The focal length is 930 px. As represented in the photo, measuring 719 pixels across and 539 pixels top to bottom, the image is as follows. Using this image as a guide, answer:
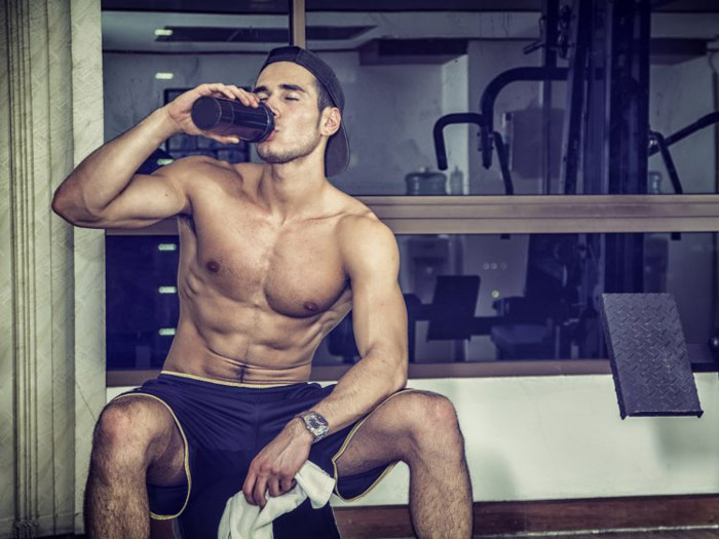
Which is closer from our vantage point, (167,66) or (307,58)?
(307,58)

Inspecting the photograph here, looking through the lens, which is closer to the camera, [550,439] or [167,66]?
[550,439]

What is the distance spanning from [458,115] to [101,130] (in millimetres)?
1148

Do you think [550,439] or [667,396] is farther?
[550,439]

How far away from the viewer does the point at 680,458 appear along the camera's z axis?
2.80 meters

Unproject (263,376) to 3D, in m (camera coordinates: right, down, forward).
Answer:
(-0.23, 0.25, 2.19)

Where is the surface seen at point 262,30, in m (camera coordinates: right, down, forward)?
(-0.44, -1.08, 4.22)

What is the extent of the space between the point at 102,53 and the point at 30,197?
17.2 inches

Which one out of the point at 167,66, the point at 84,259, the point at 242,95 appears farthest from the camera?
the point at 167,66

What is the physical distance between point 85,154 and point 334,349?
115cm

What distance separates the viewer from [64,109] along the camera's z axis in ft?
8.30

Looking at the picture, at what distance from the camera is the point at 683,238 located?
5504 millimetres

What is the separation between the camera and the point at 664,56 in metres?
5.12

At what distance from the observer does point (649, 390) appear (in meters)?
2.21

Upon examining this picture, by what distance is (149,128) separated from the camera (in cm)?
199

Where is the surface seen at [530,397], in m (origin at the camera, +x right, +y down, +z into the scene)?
(0.50, 0.38, 2.75)

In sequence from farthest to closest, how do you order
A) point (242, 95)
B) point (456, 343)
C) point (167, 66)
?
point (456, 343), point (167, 66), point (242, 95)

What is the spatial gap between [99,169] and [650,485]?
1.85m

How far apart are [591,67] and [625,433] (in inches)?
45.6

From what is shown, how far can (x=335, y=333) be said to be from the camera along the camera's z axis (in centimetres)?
327

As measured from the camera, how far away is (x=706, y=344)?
7.70 feet

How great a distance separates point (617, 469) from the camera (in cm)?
278

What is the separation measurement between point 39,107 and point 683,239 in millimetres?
4065
